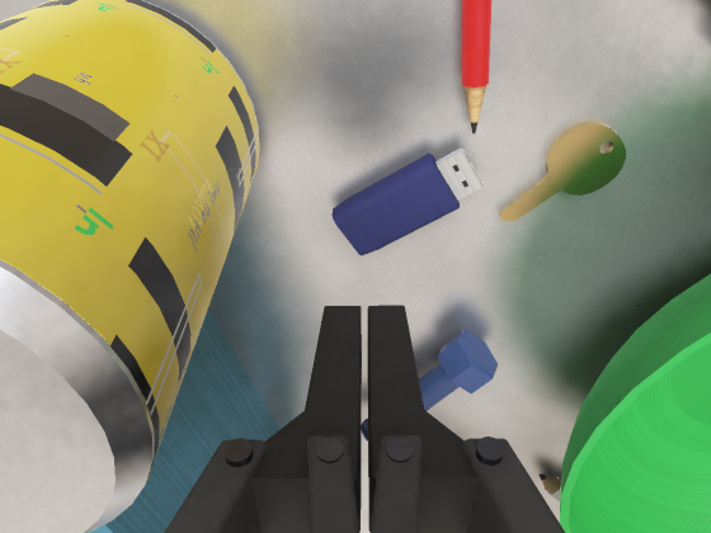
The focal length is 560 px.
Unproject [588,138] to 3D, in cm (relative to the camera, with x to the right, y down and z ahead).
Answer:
(6.9, -3.8, 16.4)

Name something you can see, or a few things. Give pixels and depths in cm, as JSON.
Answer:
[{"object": "bolt", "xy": [455, 371], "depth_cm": 20.3}, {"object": "pen", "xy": [476, 8], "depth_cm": 13.9}, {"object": "plug", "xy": [405, 201], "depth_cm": 17.0}, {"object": "key", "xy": [573, 166], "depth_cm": 16.9}, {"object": "can", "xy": [64, 263], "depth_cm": 7.3}]

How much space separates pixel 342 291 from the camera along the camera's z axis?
0.667 feet

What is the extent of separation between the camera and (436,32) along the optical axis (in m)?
0.150

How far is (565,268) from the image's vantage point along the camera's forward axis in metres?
0.196

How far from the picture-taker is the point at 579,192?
0.174m

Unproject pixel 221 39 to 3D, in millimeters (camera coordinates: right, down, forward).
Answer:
(-36, -61, 152)

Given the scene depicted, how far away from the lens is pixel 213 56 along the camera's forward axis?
0.145 m

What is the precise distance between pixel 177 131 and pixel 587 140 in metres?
0.117

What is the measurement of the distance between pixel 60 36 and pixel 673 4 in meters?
0.147

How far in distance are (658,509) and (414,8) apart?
0.754 feet

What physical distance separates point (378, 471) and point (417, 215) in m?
0.097

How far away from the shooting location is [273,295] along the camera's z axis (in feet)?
0.672

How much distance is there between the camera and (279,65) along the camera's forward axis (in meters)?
0.156

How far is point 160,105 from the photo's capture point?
11.2 cm
